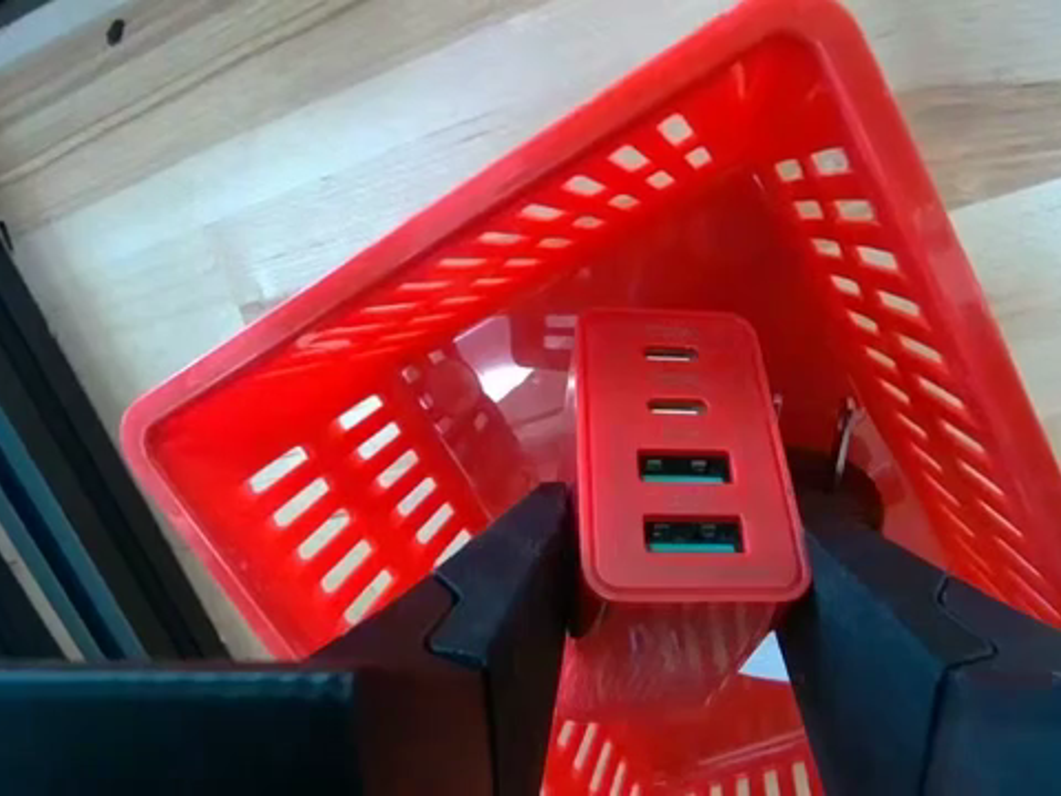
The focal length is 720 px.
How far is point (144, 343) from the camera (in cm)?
16.8
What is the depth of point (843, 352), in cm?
13.7
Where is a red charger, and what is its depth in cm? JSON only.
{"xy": [688, 518], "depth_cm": 8.6}
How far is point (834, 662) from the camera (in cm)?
7.9
